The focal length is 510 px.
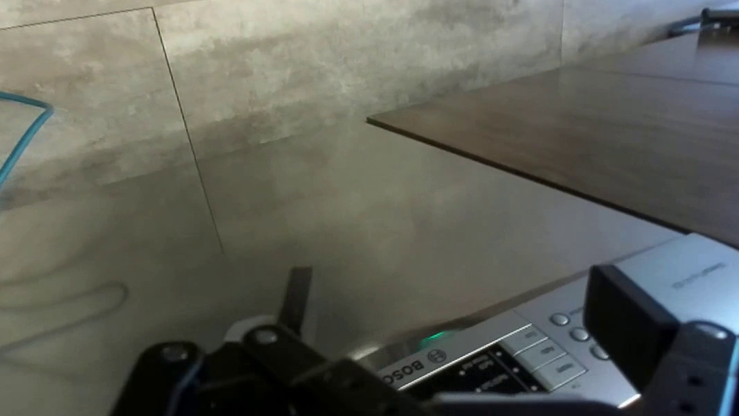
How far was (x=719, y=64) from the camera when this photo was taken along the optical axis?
0.968 m

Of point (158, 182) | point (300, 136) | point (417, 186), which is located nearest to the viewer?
point (417, 186)

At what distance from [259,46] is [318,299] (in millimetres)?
633

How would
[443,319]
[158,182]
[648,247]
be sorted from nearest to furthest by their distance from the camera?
1. [443,319]
2. [648,247]
3. [158,182]

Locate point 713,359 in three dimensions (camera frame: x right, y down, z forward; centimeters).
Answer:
(6.9, 3.0, 10.2)

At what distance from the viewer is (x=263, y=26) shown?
2.998 ft

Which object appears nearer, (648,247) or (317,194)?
(648,247)

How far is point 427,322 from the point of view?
384mm

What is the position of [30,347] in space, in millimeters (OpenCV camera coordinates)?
(-288, 118, 423)

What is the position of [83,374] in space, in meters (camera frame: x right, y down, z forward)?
(-0.218, 0.127, 0.380)

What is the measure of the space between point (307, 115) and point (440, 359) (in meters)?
0.755

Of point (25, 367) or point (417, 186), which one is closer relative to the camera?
point (25, 367)

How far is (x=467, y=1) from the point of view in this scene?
1090 mm

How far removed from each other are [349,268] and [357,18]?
0.669 metres

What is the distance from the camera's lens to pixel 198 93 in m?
0.901

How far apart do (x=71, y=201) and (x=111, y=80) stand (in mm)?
215

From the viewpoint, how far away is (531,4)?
1.169 meters

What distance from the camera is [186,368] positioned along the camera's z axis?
101 mm

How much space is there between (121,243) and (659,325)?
59.3 centimetres

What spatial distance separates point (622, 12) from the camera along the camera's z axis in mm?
1306

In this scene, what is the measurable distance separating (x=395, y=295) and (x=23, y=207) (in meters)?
0.642

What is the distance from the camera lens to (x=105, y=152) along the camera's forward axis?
0.862 metres

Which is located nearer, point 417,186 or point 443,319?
point 443,319
